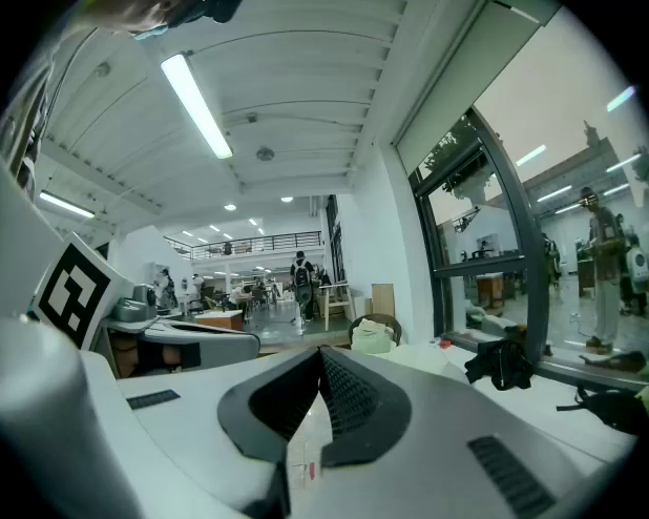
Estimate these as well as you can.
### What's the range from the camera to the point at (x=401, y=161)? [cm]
roughly 155 centimeters

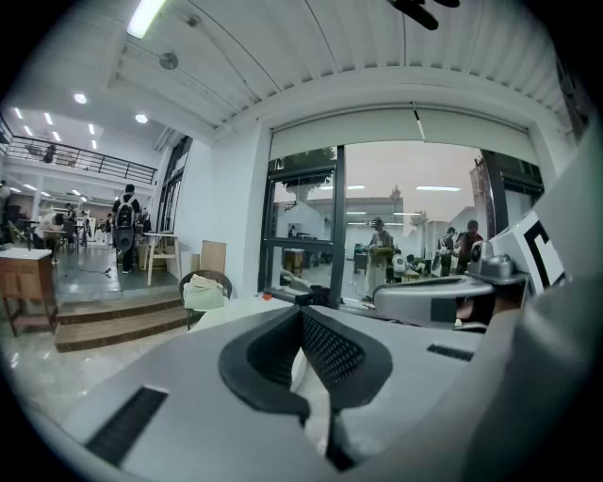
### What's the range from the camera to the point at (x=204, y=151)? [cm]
roughly 217 centimeters

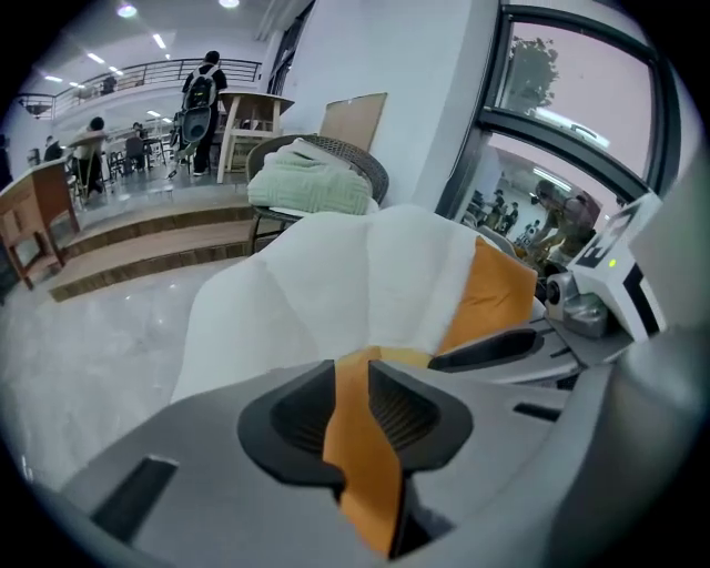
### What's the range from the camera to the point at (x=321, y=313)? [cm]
roughly 35 centimeters

